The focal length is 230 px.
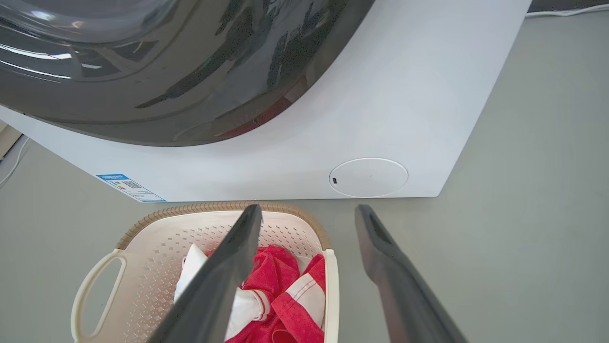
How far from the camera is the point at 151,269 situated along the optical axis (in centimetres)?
32.8

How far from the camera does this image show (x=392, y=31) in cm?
18.6

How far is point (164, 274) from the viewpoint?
1.117 feet

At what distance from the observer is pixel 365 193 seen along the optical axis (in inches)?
16.27

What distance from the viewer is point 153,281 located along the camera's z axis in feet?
1.08

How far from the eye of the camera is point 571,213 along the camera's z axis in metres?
0.36

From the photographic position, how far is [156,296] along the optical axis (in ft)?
1.08

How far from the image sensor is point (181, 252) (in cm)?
35.5

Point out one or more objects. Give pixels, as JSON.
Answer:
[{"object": "basket", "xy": [166, 233]}]
